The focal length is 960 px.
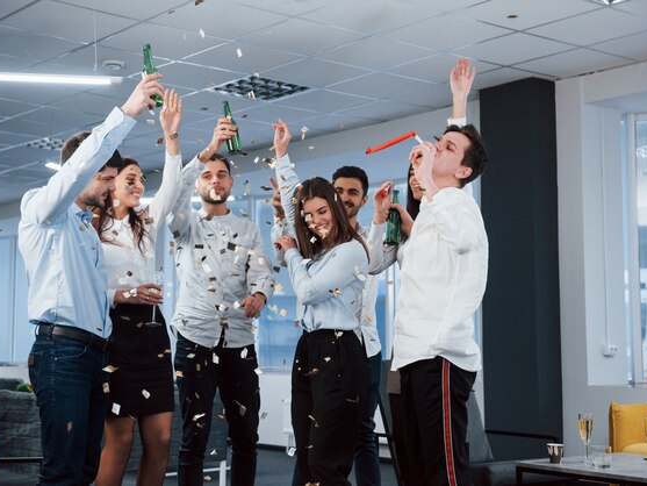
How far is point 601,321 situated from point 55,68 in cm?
469

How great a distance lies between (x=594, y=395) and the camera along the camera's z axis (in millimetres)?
7381

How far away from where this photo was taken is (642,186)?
7.88m

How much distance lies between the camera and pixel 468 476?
2.88m

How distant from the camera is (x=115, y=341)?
346cm

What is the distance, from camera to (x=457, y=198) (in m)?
2.96

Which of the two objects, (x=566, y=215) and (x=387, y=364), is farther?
(x=566, y=215)

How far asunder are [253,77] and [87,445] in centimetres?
501

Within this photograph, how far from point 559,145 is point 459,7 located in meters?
2.08

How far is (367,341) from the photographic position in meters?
4.33

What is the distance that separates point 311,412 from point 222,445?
3650 millimetres

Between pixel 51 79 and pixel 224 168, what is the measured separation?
2.51 m

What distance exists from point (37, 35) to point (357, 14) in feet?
7.24

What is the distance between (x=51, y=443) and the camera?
290 cm

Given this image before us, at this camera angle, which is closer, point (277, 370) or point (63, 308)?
point (63, 308)

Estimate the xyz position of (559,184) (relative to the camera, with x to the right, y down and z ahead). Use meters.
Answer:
(1.89, -0.47, 7.72)

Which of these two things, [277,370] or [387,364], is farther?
[277,370]

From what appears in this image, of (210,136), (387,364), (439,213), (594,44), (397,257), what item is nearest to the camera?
(439,213)

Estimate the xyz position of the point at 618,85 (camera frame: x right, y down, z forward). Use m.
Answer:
(2.27, -1.21, 7.41)

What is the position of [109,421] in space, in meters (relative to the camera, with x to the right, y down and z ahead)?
(-0.77, 0.65, 3.48)

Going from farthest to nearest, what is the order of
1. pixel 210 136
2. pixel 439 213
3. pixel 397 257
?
pixel 210 136 → pixel 397 257 → pixel 439 213

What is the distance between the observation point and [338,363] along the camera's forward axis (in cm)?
352

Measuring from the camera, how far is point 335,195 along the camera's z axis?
3803mm
